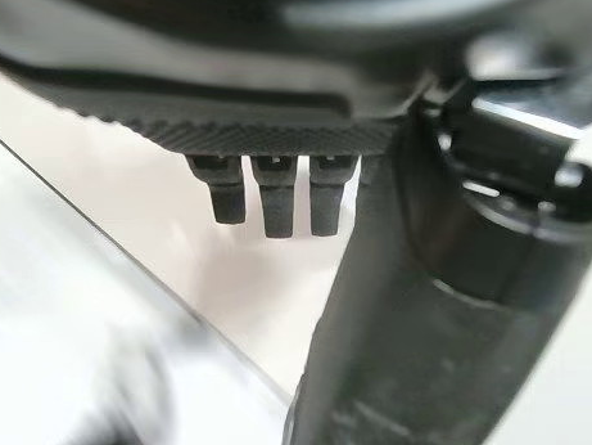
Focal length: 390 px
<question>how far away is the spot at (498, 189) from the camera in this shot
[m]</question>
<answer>The camera is 0.045 metres from the spot at (498, 189).</answer>
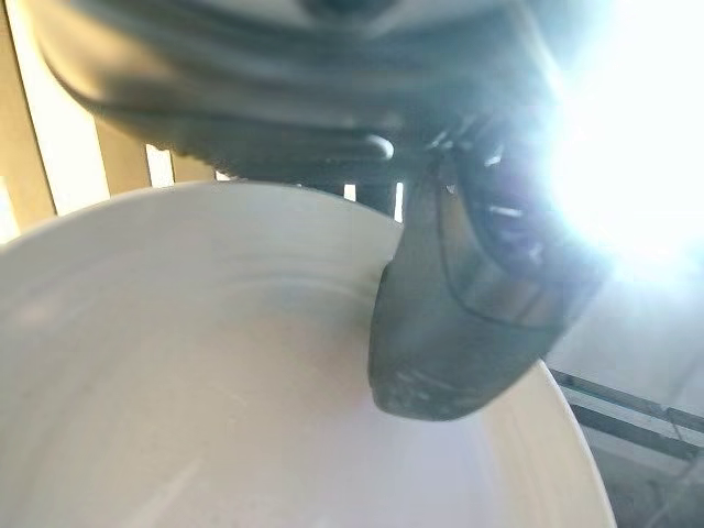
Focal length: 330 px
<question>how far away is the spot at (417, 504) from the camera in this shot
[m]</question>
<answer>The camera is 0.094 metres from the spot at (417, 504).</answer>
